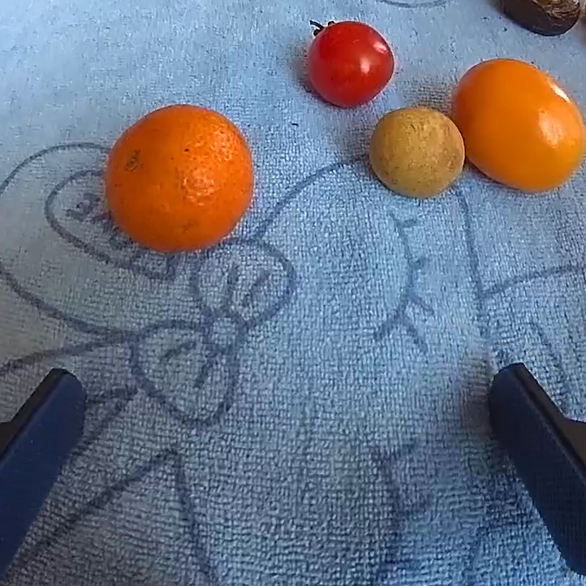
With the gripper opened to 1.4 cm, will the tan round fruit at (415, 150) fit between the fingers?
no

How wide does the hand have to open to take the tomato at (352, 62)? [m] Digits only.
0.028

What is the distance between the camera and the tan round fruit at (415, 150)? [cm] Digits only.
12.8

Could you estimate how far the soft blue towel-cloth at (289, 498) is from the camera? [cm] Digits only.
9.6

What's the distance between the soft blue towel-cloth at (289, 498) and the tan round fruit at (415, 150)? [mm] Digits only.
91

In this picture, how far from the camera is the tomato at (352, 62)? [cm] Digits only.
15.1

